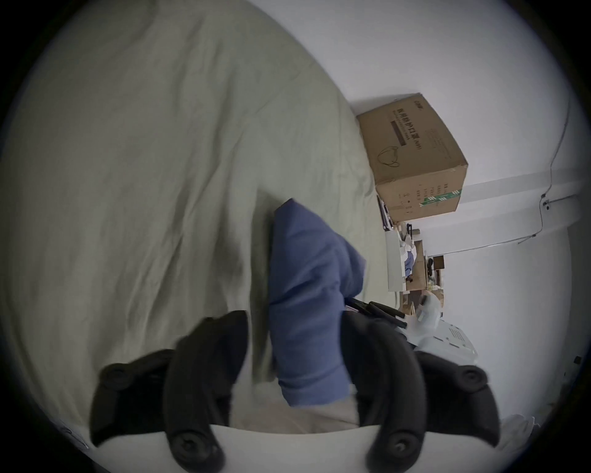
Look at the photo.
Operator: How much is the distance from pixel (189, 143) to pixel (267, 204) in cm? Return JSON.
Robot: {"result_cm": 9.8}
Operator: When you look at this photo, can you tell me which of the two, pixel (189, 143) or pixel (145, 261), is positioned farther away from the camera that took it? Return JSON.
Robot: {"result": "pixel (189, 143)"}
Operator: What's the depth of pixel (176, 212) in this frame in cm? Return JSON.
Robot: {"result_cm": 10.4}
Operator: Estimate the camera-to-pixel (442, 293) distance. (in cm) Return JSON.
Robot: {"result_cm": 162.6}
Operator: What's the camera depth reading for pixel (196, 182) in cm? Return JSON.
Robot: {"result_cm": 11.9}
